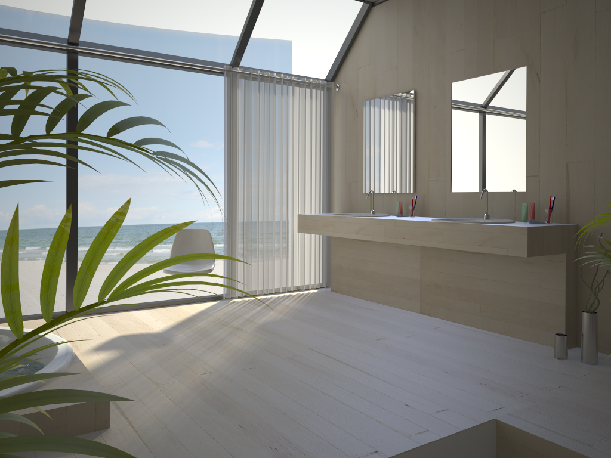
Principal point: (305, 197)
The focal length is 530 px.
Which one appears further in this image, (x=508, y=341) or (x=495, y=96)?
(x=495, y=96)

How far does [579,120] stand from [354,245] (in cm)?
227

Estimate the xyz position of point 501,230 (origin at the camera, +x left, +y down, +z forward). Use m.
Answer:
(-1.18, 0.20, 3.17)

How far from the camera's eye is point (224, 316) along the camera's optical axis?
414 cm

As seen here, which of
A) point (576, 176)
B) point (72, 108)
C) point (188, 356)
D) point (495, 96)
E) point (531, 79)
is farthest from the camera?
point (72, 108)

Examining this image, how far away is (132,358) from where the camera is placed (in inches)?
120

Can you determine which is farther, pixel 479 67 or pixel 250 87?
pixel 250 87

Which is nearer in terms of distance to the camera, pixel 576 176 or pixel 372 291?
pixel 576 176

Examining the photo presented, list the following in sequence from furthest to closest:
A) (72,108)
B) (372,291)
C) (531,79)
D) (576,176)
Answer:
(372,291) > (72,108) > (531,79) > (576,176)

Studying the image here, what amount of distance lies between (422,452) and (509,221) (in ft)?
6.07

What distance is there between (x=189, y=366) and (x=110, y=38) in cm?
1301

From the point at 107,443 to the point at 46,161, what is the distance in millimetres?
1812

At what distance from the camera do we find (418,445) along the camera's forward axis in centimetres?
200

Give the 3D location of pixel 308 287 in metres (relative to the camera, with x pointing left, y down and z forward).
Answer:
(-0.03, 0.88, 5.20)

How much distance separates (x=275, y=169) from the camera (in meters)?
5.02

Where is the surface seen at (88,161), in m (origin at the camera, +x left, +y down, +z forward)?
(5.66, -0.92, 13.74)

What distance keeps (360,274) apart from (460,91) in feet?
6.06

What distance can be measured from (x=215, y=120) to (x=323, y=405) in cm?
1323

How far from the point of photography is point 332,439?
205 cm

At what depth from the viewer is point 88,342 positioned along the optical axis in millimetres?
3396

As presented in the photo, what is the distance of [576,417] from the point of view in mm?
2267

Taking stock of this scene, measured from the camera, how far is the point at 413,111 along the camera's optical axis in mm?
4479

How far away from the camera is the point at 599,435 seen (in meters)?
2.10
